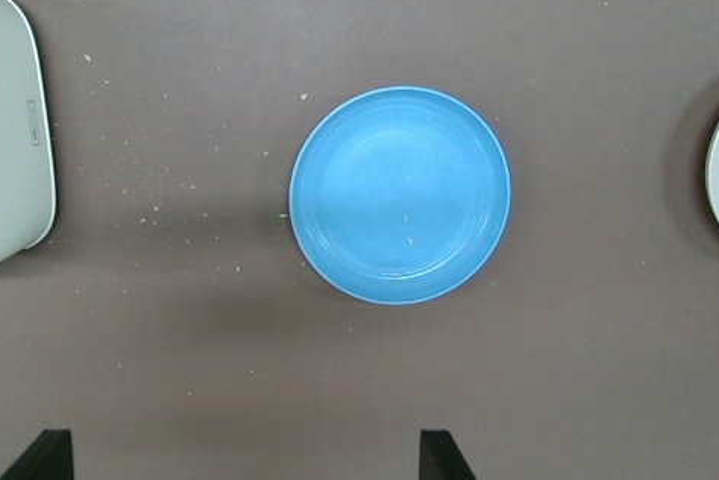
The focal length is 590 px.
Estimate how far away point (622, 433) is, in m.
0.60
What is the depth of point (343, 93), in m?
0.53
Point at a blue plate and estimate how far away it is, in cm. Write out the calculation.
Position in the image: (399, 181)
Edges: (290, 195), (508, 195)
Size in pixels = 508 - 290 = 218 px
Real size: about 19.7 cm
Distance from the camera = focal length * real size / size in pixels = 590 * 19.7 / 218 = 53.3 cm
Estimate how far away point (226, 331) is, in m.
0.58
